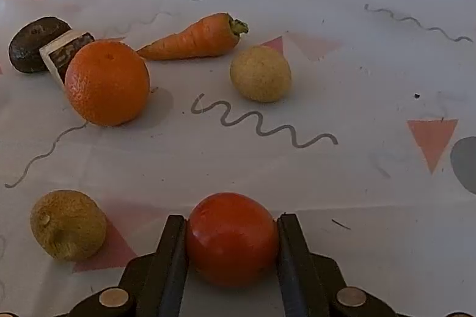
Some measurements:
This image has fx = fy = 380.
The breadth of the tomato is about 1.0 inches.
The camera sees the tomato at a depth of 4.0 inches.
